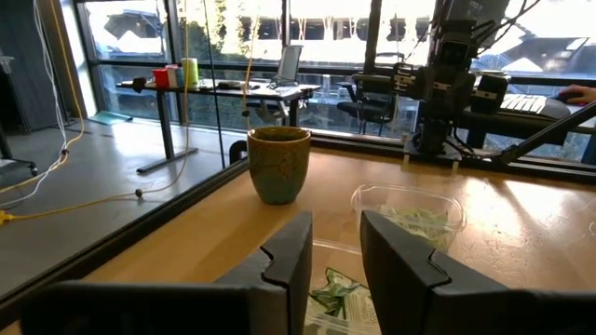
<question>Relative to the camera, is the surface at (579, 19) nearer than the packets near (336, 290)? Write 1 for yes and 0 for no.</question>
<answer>0</answer>
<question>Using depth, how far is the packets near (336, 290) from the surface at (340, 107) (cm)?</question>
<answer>Estimated: 297.2 centimetres.</answer>
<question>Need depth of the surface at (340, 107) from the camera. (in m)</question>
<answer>That's 3.149 metres.</answer>
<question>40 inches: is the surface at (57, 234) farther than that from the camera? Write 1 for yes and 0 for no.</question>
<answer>1</answer>
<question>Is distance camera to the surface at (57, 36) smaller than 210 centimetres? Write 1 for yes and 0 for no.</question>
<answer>0</answer>
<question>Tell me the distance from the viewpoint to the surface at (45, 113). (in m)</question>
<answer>Its depth is about 4.011 metres.</answer>
